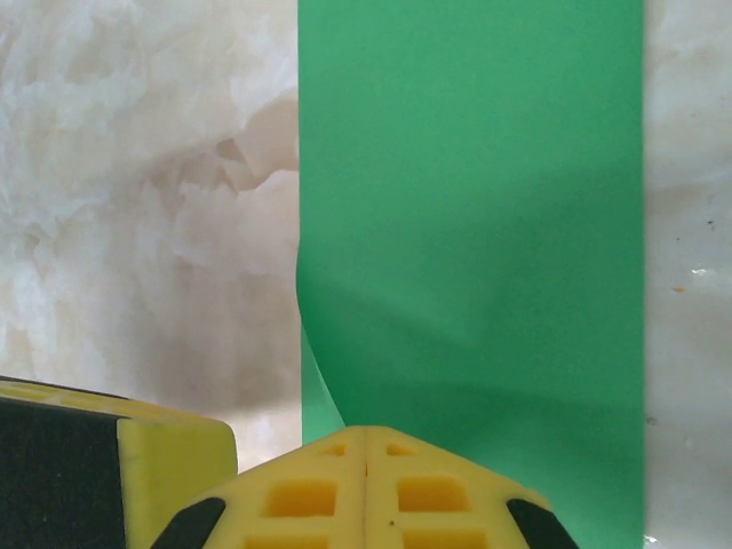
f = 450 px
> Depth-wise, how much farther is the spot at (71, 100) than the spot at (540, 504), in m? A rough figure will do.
0.14
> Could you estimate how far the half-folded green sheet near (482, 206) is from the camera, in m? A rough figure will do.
0.12
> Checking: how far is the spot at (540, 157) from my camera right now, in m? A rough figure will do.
0.11
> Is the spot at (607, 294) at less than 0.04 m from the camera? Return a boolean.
False
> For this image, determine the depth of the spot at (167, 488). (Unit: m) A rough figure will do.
0.09
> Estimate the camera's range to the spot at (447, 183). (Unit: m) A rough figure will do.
0.12
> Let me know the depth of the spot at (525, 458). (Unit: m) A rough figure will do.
0.11
